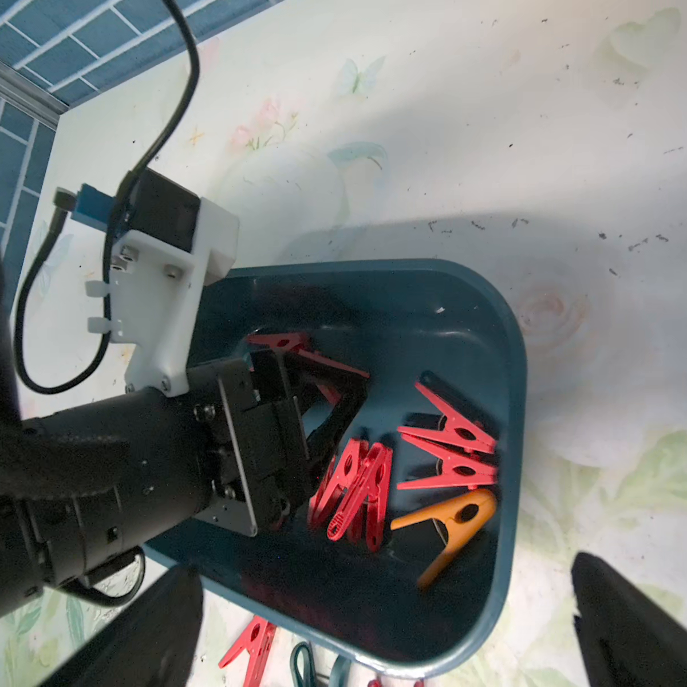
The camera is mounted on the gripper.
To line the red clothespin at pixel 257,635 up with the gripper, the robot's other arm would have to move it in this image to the right.
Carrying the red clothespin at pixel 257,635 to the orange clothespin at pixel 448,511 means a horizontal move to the right in the frame.
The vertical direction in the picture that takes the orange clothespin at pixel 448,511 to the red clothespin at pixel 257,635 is down.
